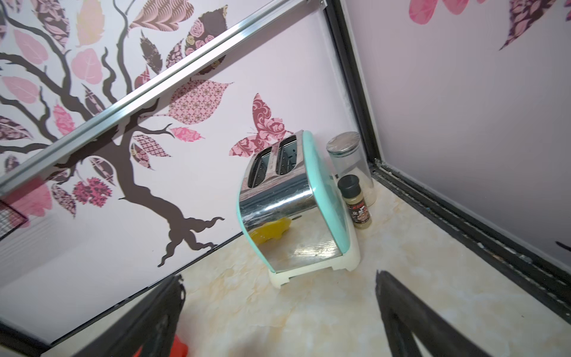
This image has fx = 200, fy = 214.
Input: Is the straight-line separation between the jar located at <346, 150> and the gripper's fingertips more than 0.8 meters?
Output: Nope.
Input: Does a forward translation of 0.53 meters leave the gripper's fingertips short of the point level with the spice bottle located at <349, 187>?
Output: Nope.
Input: Is the robot hand farther left than the spice bottle located at <349, 187>?
Output: Yep.
